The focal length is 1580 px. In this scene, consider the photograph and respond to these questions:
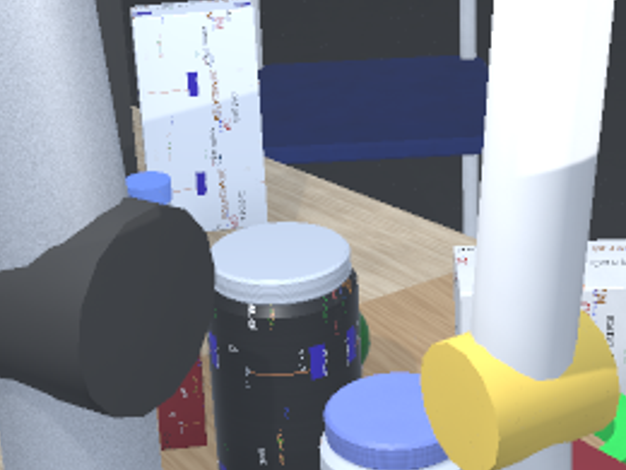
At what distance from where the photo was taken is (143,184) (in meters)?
0.99

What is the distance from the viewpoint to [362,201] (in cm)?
128.6

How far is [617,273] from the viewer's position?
0.96m

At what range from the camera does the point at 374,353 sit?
3.452 ft

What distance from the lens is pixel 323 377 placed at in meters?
0.86

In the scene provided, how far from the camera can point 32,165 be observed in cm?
67.2

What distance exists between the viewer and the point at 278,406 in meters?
0.87

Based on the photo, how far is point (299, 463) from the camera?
88.1 cm

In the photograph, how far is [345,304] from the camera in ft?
2.83
